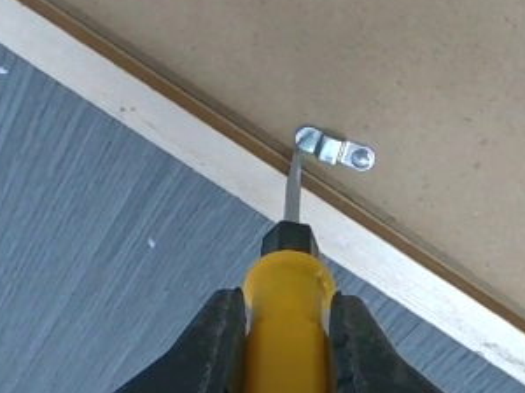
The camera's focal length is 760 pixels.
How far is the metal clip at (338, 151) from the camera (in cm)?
22.0
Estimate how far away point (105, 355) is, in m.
0.286
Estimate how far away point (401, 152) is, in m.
0.216
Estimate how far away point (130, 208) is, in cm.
25.3
